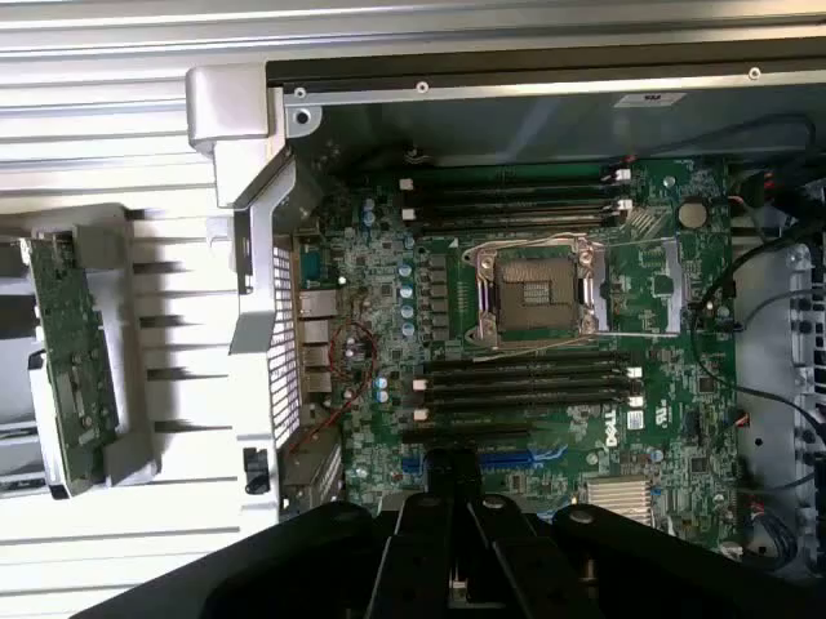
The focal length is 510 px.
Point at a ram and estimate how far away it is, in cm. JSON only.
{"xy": [72, 343], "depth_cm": 31.6}
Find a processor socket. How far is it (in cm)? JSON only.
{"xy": [536, 294], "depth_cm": 35.6}
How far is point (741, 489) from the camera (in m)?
0.362
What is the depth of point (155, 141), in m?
0.371
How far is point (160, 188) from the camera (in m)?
0.373
